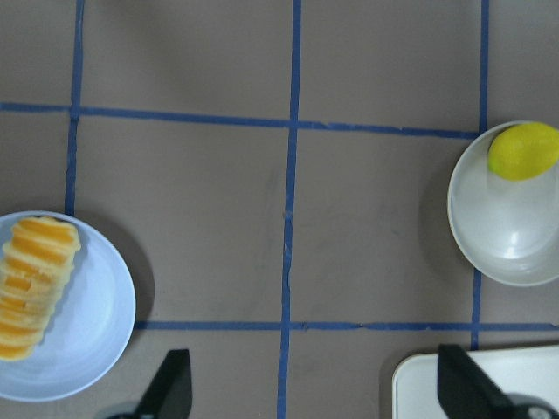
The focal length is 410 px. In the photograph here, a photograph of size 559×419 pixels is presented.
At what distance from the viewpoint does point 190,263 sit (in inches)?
18.42

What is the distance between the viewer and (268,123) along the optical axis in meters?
0.47

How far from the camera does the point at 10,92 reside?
1.437 ft

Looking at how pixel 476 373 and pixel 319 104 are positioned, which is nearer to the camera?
pixel 476 373

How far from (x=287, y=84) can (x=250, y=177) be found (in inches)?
4.62

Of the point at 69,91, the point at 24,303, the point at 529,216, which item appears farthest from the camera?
the point at 529,216

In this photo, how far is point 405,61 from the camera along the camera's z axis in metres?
0.49

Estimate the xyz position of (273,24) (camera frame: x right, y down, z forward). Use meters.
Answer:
(-0.009, -0.214, 0.469)

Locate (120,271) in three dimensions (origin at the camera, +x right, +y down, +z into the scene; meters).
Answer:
(-0.177, 0.068, 0.449)

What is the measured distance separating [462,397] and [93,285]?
1.391 feet

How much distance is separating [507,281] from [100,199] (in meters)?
0.48

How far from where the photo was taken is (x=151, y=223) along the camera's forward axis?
18.14 inches

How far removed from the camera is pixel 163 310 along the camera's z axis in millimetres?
467

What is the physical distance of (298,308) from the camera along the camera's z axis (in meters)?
0.48

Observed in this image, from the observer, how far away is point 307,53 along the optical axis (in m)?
0.47

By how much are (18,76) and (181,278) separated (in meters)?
0.28

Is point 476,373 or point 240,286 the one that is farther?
point 240,286

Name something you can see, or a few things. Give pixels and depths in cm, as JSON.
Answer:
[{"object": "bread", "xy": [31, 284], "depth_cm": 40.8}]
